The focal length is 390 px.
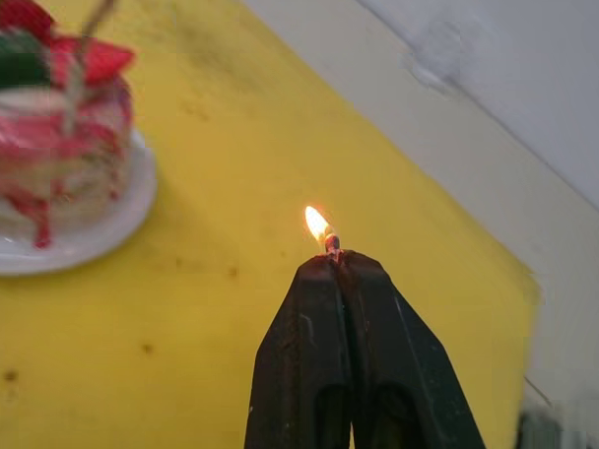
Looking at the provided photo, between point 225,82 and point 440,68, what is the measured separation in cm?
34.1

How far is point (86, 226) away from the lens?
0.181 metres

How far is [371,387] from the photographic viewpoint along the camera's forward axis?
6.1 centimetres

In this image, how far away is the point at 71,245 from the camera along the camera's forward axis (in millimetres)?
177

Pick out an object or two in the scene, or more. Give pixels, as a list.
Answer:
- short dark match (330, 244)

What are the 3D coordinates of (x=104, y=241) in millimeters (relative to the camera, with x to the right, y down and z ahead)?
(-95, 8, 186)

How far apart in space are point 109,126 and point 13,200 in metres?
0.048

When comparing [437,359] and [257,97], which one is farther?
[257,97]

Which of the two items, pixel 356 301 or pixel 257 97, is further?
pixel 257 97

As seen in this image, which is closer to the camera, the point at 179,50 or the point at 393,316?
the point at 393,316

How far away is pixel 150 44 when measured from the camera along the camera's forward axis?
29.2 centimetres

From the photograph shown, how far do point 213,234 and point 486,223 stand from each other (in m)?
0.257

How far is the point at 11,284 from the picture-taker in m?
0.170

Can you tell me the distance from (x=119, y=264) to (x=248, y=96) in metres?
0.177

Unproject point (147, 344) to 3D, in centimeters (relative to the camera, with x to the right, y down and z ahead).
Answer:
(-7.0, 5.5, 17.7)

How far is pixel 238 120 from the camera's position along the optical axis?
0.289m

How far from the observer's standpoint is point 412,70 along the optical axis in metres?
0.476

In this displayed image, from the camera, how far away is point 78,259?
17.8 centimetres
